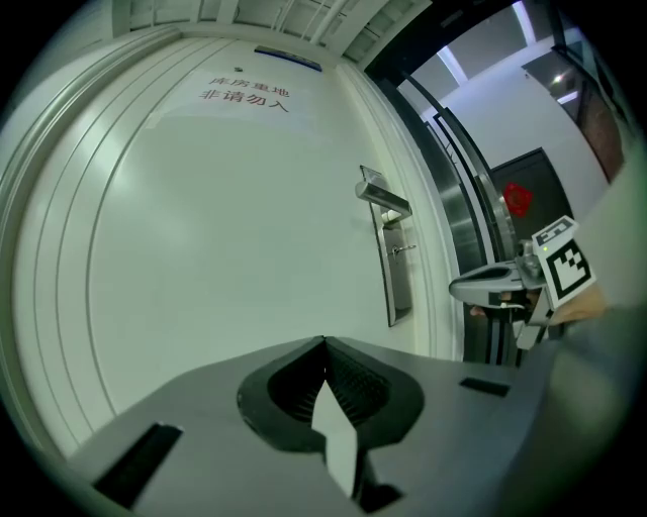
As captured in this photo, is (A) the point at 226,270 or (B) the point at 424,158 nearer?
(A) the point at 226,270

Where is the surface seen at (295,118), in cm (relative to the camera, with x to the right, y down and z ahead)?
(-6.1, -29.5, 24.9)

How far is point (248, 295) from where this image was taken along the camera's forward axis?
158mm

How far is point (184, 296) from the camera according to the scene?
0.124 metres

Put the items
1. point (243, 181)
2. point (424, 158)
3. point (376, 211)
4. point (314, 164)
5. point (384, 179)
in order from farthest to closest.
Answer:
point (424, 158)
point (384, 179)
point (376, 211)
point (314, 164)
point (243, 181)

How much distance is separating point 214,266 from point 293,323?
113 mm

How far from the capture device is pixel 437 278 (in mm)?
293

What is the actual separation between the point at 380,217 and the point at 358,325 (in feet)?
0.665

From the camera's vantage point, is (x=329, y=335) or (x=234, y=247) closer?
(x=234, y=247)

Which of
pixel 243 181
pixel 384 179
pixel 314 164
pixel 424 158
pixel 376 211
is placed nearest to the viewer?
pixel 243 181

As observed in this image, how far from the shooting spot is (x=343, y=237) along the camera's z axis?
0.238 meters

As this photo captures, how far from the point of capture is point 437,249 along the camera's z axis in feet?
1.007

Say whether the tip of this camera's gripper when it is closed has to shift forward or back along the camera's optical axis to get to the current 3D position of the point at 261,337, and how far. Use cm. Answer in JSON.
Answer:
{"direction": "forward", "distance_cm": 4.4}

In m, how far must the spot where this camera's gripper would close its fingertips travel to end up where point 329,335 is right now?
0.097

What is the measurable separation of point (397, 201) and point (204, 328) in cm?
30.7

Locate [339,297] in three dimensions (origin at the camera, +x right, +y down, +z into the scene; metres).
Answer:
(0.020, 0.055, 0.213)

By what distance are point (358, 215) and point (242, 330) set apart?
24.9 centimetres

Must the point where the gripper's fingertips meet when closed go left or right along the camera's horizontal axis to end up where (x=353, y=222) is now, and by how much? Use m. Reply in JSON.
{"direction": "right", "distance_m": 0.041}

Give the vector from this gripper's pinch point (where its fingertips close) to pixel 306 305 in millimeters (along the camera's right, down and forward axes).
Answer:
(-31, 6, 78)

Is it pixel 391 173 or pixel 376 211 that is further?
pixel 391 173

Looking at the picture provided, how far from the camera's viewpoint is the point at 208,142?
0.524 ft

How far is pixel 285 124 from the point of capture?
23.3 cm

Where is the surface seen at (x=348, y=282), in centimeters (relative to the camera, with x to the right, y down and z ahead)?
(3.5, 3.5, 22.5)

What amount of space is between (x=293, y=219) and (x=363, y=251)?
126 millimetres

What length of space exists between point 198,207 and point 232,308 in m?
0.126

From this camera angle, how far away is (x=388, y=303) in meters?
0.256

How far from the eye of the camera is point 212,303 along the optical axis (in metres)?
0.138
